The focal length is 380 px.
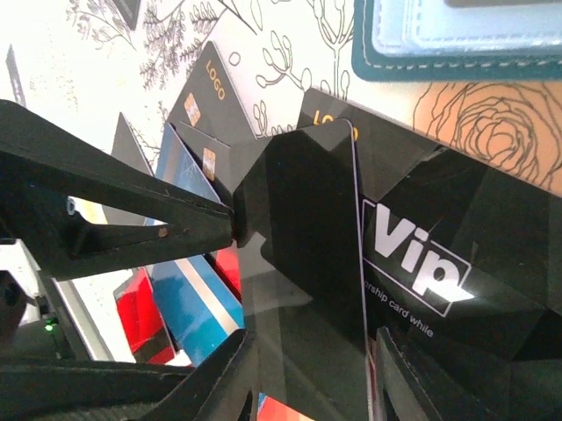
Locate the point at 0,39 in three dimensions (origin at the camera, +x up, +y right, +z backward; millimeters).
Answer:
(189, -309, -446)

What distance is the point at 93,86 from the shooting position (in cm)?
23.6

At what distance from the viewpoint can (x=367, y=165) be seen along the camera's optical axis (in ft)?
0.29

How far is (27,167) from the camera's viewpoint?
0.368 ft

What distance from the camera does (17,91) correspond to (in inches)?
16.76

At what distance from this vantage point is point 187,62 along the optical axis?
0.485 ft

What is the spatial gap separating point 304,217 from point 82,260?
87mm

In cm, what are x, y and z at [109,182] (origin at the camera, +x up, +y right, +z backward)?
(0.8, -5.0, -11.5)

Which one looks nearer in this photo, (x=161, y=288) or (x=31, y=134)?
(x=31, y=134)

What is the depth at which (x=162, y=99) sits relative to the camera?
0.17m

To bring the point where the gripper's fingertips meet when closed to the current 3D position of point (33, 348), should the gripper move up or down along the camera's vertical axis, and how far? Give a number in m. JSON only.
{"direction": "down", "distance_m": 0.100}

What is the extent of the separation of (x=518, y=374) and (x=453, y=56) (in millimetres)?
62

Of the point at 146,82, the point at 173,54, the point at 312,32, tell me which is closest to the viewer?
the point at 312,32

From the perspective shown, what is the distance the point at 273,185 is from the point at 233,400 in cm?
6.2

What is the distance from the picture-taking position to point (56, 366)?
0.08 metres

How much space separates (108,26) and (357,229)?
182 mm

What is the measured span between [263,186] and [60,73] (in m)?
0.24

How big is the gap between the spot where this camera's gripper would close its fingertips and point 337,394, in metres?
0.02

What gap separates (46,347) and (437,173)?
437mm

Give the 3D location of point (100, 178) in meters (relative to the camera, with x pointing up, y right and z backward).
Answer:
(0.009, -0.052, -0.115)

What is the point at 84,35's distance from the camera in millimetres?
232

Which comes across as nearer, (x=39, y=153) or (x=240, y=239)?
(x=39, y=153)

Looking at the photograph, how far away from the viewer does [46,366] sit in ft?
0.26

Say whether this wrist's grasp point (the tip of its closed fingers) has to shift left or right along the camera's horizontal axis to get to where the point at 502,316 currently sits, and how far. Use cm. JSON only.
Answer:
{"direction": "right", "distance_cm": 3.3}

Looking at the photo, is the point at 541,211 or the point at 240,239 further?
the point at 240,239

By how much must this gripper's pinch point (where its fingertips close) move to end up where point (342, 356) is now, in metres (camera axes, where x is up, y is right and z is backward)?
(-0.006, 0.007, -0.008)

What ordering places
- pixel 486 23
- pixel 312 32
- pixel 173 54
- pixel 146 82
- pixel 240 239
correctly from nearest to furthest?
pixel 486 23 → pixel 312 32 → pixel 240 239 → pixel 173 54 → pixel 146 82
